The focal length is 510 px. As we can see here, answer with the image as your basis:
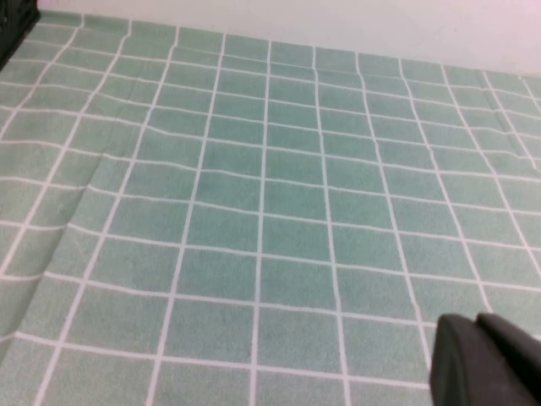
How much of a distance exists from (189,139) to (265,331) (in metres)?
0.173

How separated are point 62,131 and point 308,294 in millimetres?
214

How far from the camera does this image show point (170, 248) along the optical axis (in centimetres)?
30.7

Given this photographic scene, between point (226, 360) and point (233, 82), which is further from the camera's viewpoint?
point (233, 82)

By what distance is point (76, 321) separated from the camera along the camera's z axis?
261mm

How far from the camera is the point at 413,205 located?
1.227 ft

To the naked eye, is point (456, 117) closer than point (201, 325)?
No

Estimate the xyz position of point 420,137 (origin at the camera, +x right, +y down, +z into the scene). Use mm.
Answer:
(135, -62, 441)

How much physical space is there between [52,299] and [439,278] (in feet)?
0.751

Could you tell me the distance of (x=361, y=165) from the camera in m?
0.400

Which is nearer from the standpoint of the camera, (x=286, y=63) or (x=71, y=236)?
(x=71, y=236)

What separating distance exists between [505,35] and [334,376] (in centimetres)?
42.0

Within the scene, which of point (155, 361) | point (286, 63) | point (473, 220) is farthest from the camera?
point (286, 63)

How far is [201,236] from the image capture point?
1.044ft

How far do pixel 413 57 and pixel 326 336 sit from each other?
36.3 cm

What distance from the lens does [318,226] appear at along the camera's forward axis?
342mm

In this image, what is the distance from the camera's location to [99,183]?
0.337m

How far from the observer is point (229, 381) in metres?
0.252

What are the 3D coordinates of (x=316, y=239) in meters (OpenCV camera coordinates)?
(0.034, 0.020, 0.333)

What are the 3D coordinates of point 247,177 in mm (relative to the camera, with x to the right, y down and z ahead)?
(-12, -23, 367)

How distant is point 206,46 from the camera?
50.0 centimetres

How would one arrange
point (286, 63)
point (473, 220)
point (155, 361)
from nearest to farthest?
point (155, 361)
point (473, 220)
point (286, 63)

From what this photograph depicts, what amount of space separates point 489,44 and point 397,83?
0.112 m
